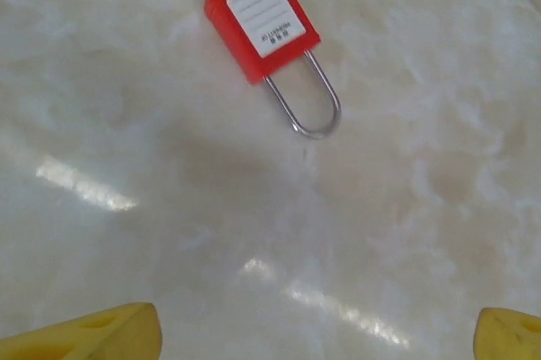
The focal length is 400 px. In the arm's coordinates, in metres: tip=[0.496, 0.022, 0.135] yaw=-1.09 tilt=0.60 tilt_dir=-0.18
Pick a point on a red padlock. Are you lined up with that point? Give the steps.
Red padlock: at (263, 23)
Spot straight below the gripper: (228, 248)
Error right in the image ≈ 0.012 m
Error up in the image ≈ 0.110 m
Image right, in the arm's axes = (cos(yaw), sin(yaw)) = (cos(-1.09), sin(-1.09)) = (0.462, -0.887)
Image up, in the arm's axes = (-sin(yaw), cos(yaw)) = (0.887, 0.462)
Move = error right × image right + error up × image up = 0.012 × (0.462, -0.887) + 0.110 × (0.887, 0.462) = (0.103, 0.040) m
New position = tip + move = (0.496, 0.022) + (0.103, 0.040) = (0.599, 0.062) m
Distance to move = √(0.103² + 0.040²) = 0.110 m
Lined up (within 0.02 m)? 0.110 ≥ 0.02, so no
